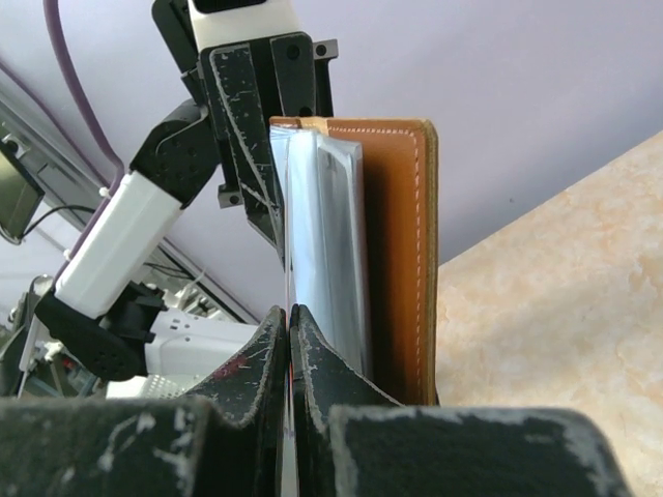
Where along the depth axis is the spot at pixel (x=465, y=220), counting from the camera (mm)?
757 millimetres

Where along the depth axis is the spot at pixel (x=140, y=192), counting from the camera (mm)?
369 millimetres

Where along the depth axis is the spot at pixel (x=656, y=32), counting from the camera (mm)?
606 millimetres

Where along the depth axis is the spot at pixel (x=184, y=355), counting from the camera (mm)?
474 millimetres

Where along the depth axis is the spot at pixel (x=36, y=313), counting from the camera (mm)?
424 millimetres

